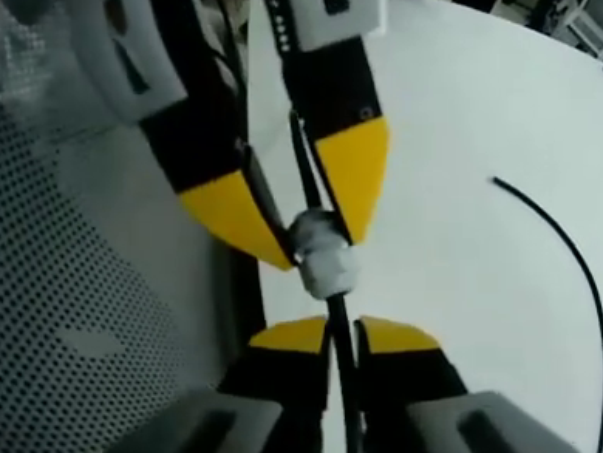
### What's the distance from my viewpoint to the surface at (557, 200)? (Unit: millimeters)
roughly 299 mm

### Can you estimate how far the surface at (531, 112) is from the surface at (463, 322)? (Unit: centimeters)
roughly 34.6 cm

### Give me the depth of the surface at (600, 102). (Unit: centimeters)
roughly 46.0 cm

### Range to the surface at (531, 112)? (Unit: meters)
roughly 0.367 m

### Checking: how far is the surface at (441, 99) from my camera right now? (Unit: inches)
roughly 13.2 in

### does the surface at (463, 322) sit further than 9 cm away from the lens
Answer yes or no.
yes

